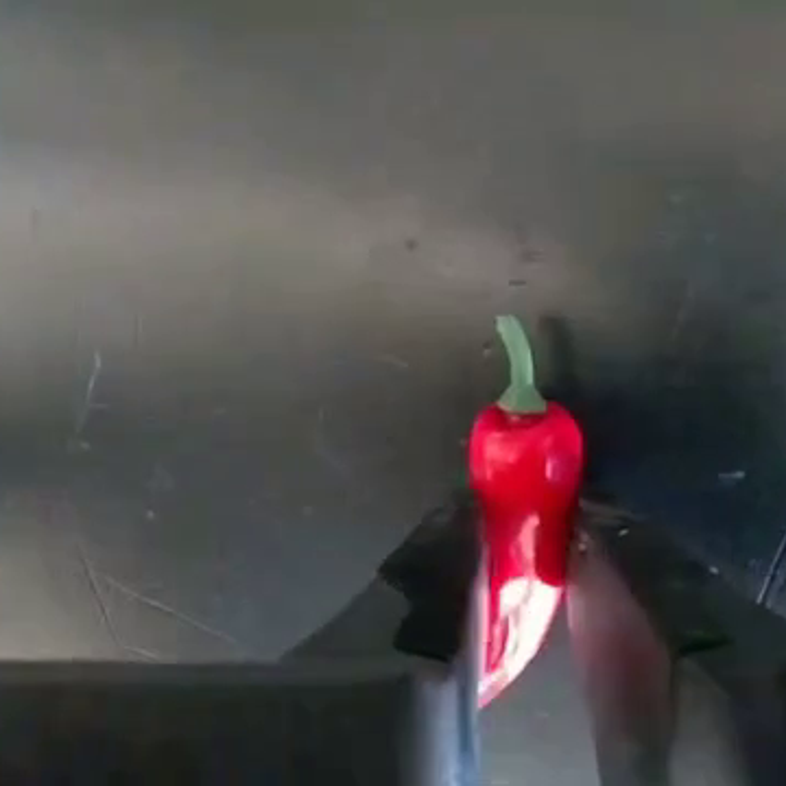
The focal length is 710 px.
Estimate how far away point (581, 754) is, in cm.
11.0
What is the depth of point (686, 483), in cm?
9.7
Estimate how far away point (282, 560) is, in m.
0.125
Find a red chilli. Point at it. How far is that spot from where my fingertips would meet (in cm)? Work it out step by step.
Where the fingertips would meet: at (526, 522), depth ~ 11.0 cm
Red chilli: at (522, 492), depth ~ 9.6 cm
Ahead = object depth - fingertip depth = 9.6 - 11.0 = -1.4 cm
Right of the fingertips ~ -0.2 cm
Down from the fingertips ~ -0.6 cm
Total distance = sqrt(ahead**2 + right**2 + down**2) = sqrt((-1.4)**2 + (-0.2)**2 + (-0.6)**2) = 1.5 cm
